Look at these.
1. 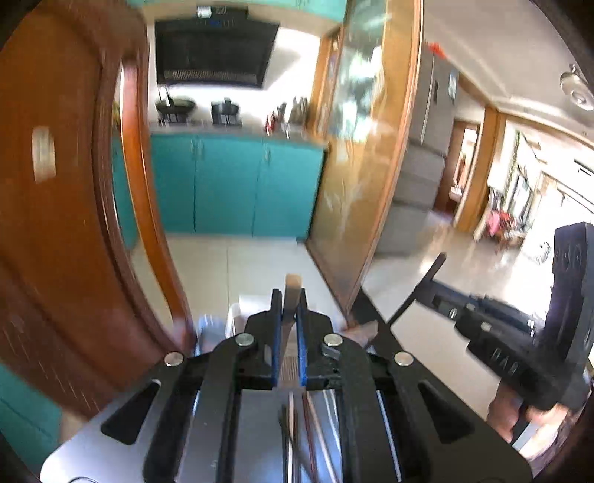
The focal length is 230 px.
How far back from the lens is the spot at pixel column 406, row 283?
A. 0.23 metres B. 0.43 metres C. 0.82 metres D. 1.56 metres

D

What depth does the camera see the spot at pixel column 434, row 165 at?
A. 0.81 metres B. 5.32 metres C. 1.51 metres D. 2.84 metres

C

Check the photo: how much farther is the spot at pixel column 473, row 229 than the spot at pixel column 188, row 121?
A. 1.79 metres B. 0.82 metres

A

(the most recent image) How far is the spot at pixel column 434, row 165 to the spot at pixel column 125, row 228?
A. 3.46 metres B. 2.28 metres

B

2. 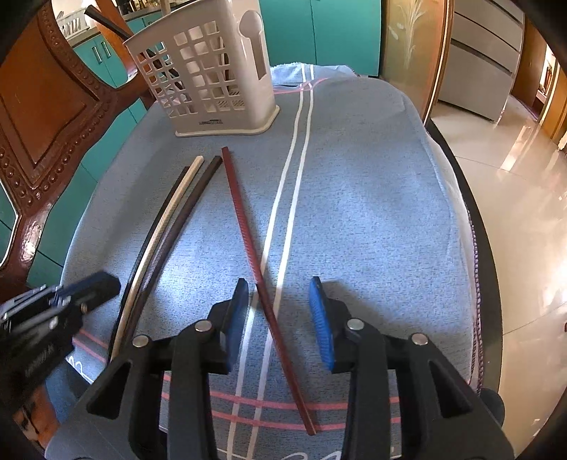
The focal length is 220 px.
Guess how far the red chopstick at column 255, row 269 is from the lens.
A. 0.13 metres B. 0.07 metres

A

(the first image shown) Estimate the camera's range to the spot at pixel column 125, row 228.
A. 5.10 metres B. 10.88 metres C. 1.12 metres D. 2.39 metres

C

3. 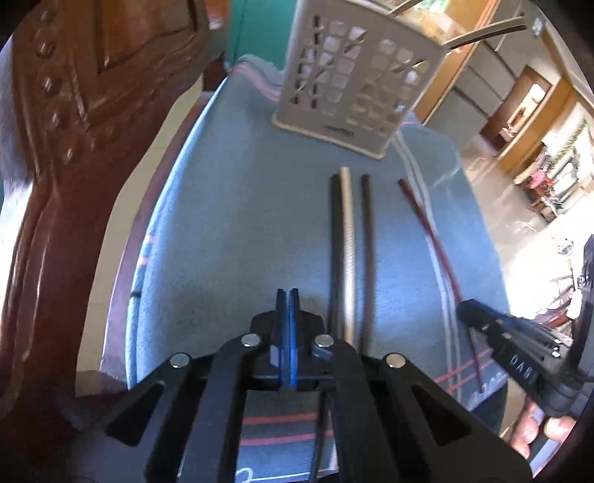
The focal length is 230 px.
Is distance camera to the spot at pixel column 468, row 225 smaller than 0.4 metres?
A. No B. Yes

B

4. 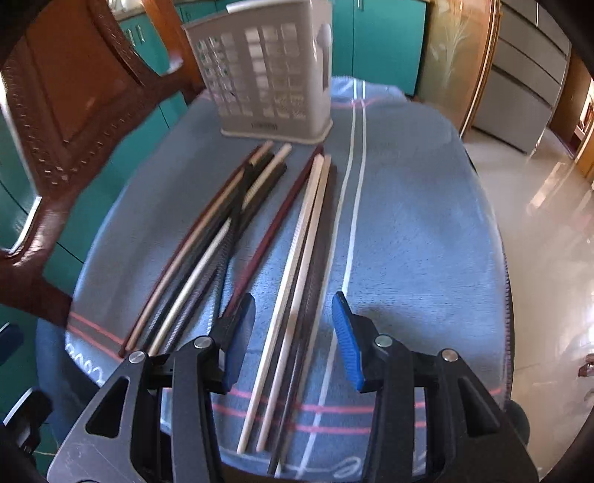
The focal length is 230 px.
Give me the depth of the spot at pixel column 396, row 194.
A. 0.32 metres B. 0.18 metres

B

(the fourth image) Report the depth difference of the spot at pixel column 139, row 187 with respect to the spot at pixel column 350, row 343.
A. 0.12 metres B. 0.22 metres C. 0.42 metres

A

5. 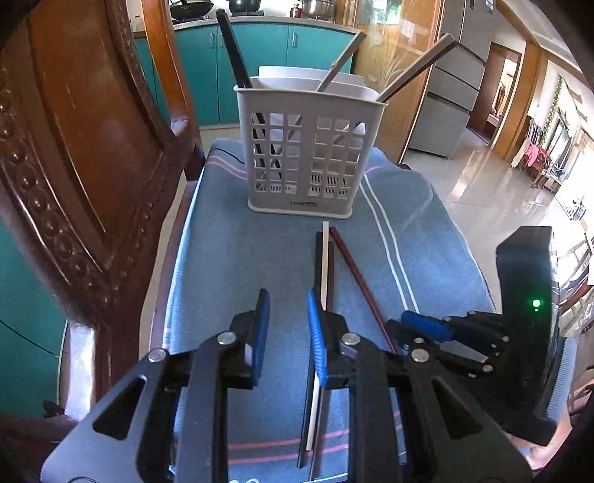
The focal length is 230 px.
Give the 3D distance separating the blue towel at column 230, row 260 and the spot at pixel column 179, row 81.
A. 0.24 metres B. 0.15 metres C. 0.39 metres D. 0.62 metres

A

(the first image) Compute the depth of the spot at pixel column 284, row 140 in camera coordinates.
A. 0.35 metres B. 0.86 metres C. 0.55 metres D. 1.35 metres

D

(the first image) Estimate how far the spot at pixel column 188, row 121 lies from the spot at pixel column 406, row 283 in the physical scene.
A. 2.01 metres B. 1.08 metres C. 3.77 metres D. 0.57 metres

A

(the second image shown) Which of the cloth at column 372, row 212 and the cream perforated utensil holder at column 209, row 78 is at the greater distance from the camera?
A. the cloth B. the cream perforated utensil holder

B

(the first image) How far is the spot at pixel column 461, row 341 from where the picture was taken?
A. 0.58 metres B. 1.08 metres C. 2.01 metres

B

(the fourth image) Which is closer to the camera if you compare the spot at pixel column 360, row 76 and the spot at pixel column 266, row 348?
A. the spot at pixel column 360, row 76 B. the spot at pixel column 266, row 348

B

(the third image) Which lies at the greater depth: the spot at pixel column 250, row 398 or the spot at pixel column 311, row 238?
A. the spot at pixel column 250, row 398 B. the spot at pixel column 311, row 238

B

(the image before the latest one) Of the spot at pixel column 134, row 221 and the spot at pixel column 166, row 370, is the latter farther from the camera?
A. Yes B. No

B

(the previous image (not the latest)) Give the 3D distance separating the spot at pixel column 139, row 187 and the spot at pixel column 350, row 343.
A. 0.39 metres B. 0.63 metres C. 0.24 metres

C

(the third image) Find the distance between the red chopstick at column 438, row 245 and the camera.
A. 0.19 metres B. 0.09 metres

A

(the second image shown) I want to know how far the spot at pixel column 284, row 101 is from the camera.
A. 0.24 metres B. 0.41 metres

A

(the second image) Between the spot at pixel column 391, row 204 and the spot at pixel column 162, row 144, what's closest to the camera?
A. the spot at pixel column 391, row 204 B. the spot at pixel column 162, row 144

A

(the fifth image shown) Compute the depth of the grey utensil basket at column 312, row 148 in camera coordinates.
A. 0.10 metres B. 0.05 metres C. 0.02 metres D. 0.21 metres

D

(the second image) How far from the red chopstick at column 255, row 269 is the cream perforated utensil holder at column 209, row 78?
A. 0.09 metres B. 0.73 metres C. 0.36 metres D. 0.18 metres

D

